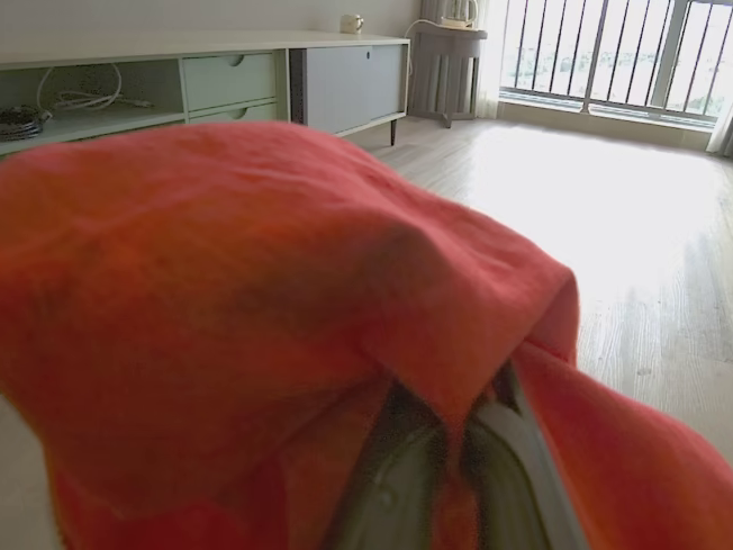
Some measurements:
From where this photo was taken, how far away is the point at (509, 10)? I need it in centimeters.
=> approx. 356.8 centimeters
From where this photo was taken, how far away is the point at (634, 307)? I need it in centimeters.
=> approx. 135.5 centimeters
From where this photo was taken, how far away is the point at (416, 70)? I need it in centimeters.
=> approx. 331.8 centimeters
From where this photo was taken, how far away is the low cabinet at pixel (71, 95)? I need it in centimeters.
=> approx. 150.7 centimeters
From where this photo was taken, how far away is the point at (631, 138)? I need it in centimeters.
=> approx. 333.0 centimeters
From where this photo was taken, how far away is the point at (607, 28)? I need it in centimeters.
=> approx. 340.3 centimeters
